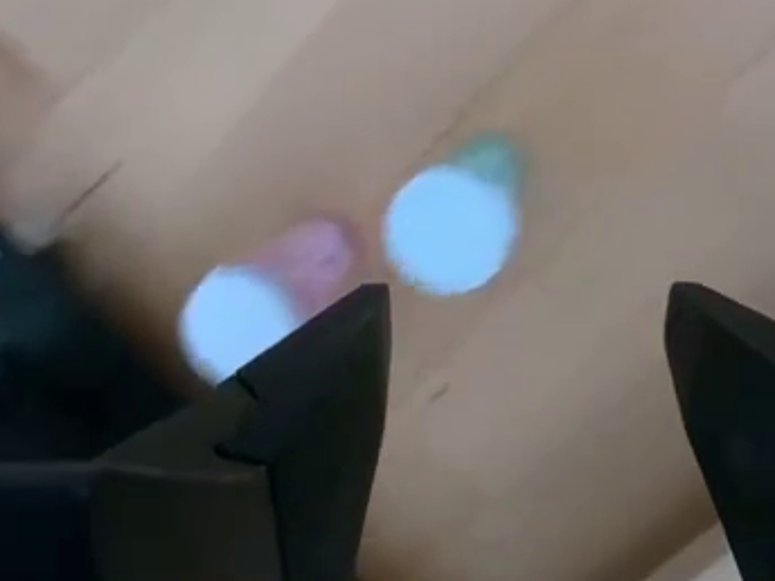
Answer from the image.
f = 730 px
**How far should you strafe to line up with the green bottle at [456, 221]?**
0.011 m to the left

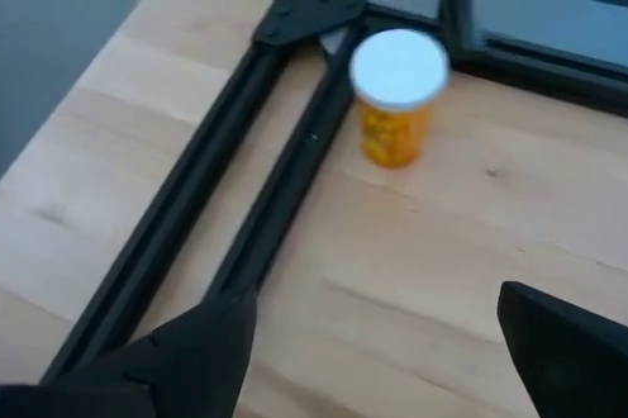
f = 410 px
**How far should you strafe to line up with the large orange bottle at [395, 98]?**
0.017 m to the right

